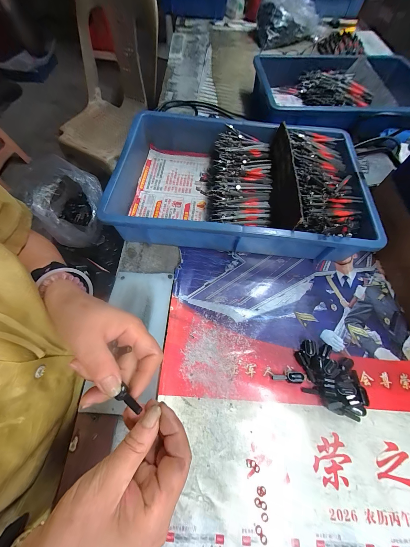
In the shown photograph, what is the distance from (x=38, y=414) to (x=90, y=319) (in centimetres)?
13.6

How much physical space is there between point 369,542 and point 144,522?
0.273 metres

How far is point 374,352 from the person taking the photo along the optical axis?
317 mm

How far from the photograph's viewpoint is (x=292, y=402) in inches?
11.24

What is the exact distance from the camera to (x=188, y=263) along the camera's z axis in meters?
0.368

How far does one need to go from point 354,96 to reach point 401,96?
0.541 ft

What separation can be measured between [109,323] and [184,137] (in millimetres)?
442

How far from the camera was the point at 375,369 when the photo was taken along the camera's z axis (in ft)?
1.005

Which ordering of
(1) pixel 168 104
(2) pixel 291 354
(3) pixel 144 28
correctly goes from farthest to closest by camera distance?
(3) pixel 144 28, (1) pixel 168 104, (2) pixel 291 354

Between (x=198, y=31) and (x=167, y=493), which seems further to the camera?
(x=198, y=31)

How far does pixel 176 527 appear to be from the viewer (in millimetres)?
227

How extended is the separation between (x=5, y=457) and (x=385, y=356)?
47.2 cm

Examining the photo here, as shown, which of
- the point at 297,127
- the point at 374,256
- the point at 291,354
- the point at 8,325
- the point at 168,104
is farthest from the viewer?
the point at 168,104

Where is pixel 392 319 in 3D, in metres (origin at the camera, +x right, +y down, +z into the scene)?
(0.302, 0.074, 0.339)

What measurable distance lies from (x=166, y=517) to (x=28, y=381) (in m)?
0.178

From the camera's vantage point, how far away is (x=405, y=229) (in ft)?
1.103

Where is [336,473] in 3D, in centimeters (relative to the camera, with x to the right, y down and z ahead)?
(16.0, 24.2, 25.4)

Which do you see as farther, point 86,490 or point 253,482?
point 253,482

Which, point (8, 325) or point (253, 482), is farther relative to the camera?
point (253, 482)

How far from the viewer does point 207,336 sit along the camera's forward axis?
31.7 centimetres

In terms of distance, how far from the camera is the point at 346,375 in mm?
292

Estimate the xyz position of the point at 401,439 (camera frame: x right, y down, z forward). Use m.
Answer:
(0.253, 0.213, 0.271)

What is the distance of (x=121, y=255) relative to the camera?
1.220ft
